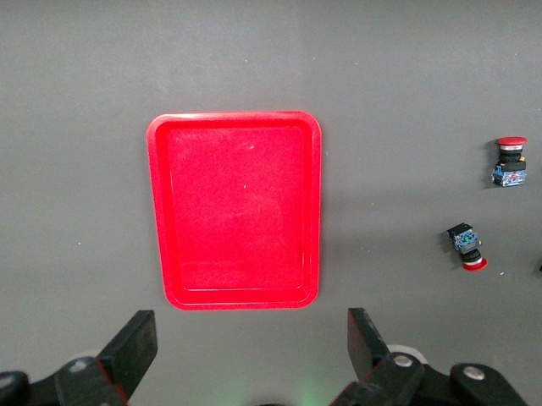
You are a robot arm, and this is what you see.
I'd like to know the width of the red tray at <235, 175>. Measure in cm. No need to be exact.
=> 27 centimeters.
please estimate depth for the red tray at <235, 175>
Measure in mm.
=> 539 millimeters.
